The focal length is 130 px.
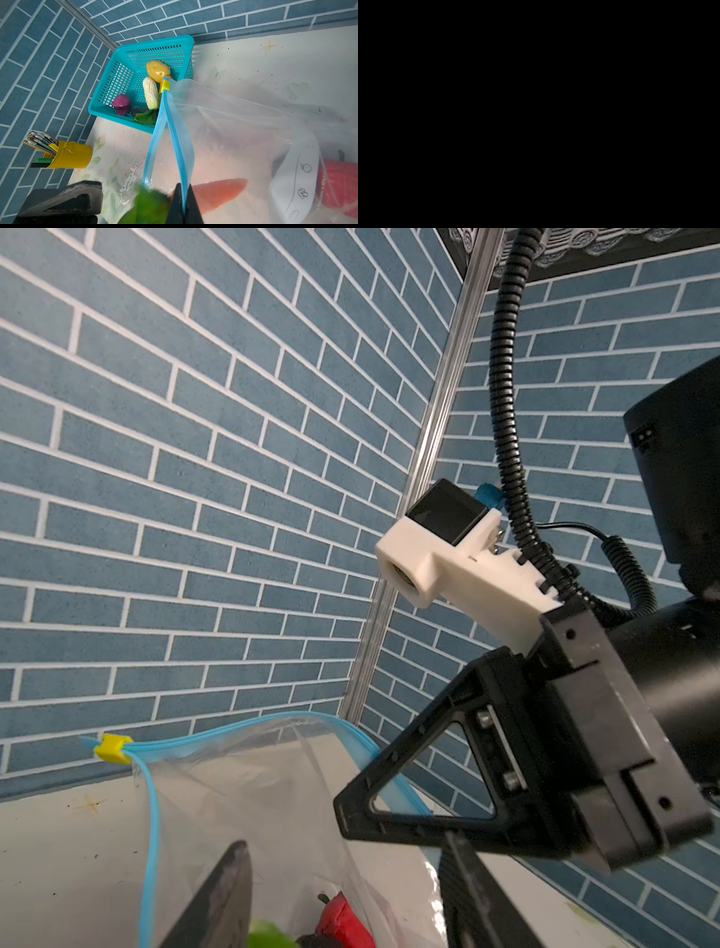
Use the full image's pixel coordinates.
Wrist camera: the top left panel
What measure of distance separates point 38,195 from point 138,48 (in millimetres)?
444

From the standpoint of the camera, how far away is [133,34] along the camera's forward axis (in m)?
0.568

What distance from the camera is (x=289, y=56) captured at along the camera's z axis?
31.7cm

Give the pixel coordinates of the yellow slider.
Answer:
(166, 86)

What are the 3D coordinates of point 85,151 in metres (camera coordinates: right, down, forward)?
(-0.389, 0.128, 0.504)

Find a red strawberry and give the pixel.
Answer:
[339,184]

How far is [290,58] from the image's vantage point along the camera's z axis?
0.316 m

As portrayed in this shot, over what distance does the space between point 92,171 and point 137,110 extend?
0.976 feet

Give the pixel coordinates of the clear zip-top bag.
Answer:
[241, 120]

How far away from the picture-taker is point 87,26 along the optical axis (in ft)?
1.839

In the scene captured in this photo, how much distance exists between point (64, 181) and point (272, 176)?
2.584 feet

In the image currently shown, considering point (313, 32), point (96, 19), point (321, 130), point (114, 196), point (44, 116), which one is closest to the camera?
point (321, 130)

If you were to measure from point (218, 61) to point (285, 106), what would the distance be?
0.219 m

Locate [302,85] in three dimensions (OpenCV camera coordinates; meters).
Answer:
(0.273, -0.067, 0.285)

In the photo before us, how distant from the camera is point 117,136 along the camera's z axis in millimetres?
492

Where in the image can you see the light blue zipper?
(174, 126)

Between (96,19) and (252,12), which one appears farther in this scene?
(96,19)

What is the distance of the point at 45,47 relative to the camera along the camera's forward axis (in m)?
0.467

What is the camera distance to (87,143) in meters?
0.562

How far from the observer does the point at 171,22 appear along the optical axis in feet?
1.490

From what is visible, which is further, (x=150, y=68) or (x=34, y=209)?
(x=150, y=68)
